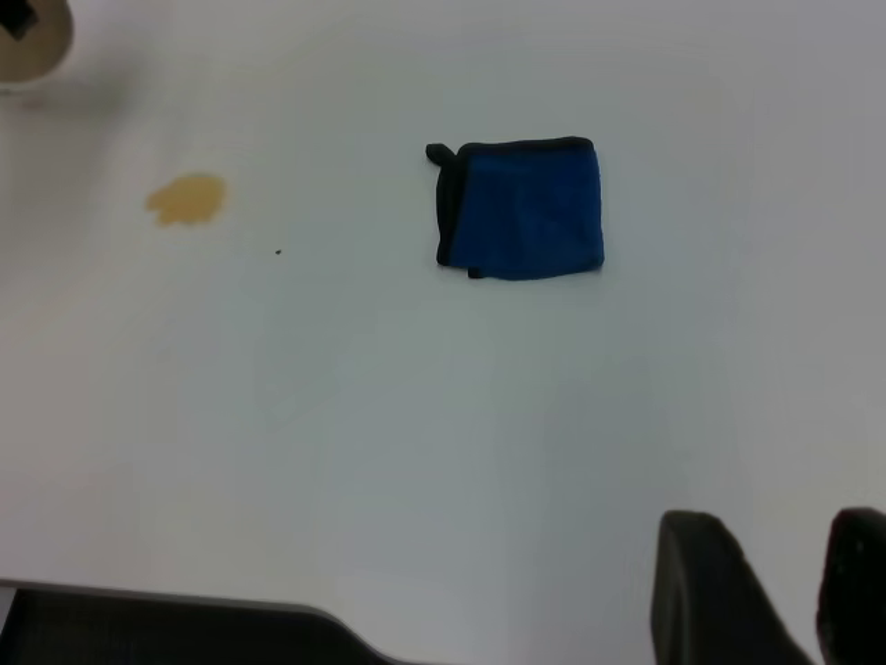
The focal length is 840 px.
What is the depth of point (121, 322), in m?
0.567
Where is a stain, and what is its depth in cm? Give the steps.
Pixel: (186, 200)
Endpoints: (145, 201), (225, 197)
Apparent span = sqrt((225 - 145)^2 + (201 - 197)^2) = 80 px
Actual span: about 5.8 cm
Depth = focal length * actual span / apparent span = 840 * 5.8 / 80 = 60.9 cm
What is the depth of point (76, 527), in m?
0.499
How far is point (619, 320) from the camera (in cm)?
55.3
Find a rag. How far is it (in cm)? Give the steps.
Pixel: (526, 205)
Endpoints: (437, 214), (601, 206)
Apparent span = sqrt((601 - 437)^2 + (214 - 206)^2) = 164 px
Actual span: about 11.4 cm
Depth = focal length * actual span / apparent span = 840 * 11.4 / 164 = 58.4 cm
